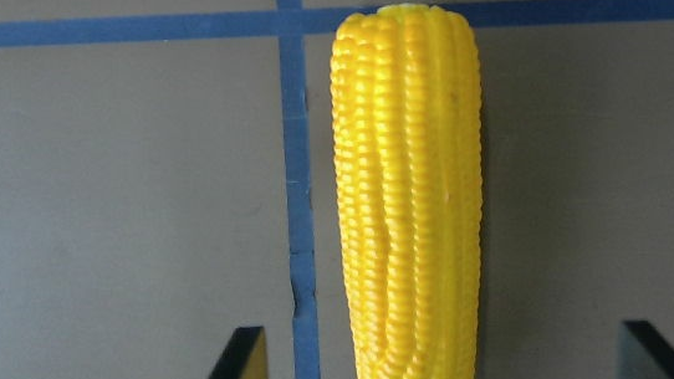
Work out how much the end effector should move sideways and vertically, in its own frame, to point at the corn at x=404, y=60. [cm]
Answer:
left by 0.9 cm; up by 7.7 cm
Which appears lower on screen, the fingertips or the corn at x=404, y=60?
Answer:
the fingertips
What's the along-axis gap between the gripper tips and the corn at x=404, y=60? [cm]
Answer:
approximately 3.1 cm
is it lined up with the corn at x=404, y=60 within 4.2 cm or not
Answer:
no
